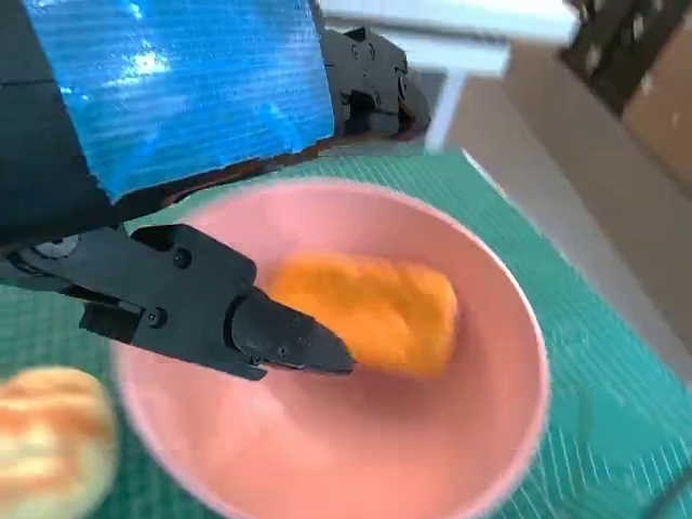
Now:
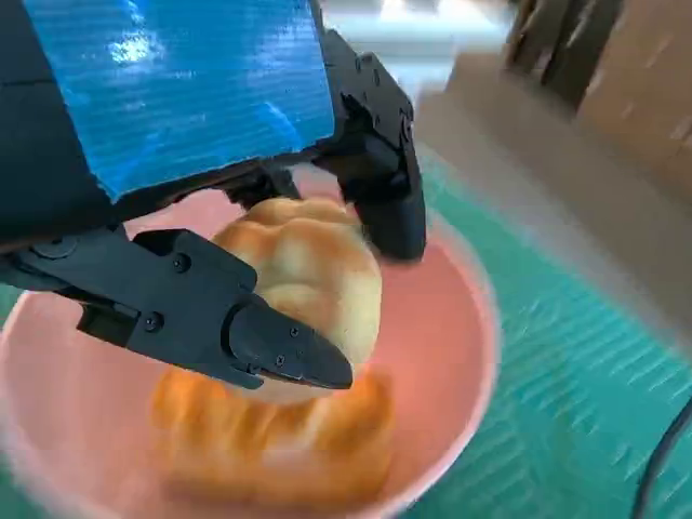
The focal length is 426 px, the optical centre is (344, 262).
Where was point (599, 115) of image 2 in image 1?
[643, 120]
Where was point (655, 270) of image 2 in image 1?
[672, 288]
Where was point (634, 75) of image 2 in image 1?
[688, 82]
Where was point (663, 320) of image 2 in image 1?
[670, 339]
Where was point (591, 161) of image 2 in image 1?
[626, 167]
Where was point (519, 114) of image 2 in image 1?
[560, 107]
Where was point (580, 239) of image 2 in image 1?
[601, 246]
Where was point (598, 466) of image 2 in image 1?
[610, 493]
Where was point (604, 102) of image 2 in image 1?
[651, 107]
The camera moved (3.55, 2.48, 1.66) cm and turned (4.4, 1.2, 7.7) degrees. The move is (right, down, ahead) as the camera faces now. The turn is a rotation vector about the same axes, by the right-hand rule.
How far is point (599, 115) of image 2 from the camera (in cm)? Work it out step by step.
Same point in image 1: (643, 120)
Lens distortion: small
Without the rotation = (643, 120) rotated by (-4.4, -1.2, -7.7) degrees = (604, 121)
Disparity in y = 121 − 115 = 6 px, too small to triangulate
Depth by eye ≈ 220.6 cm
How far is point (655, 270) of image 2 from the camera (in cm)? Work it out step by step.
Same point in image 1: (672, 288)
Lens distortion: small
Without the rotation = (672, 288) rotated by (-4.4, -1.2, -7.7) degrees = (662, 277)
Disparity in x = 662 − 655 = 7 px, too small to triangulate
Depth by eye ≈ 148.4 cm
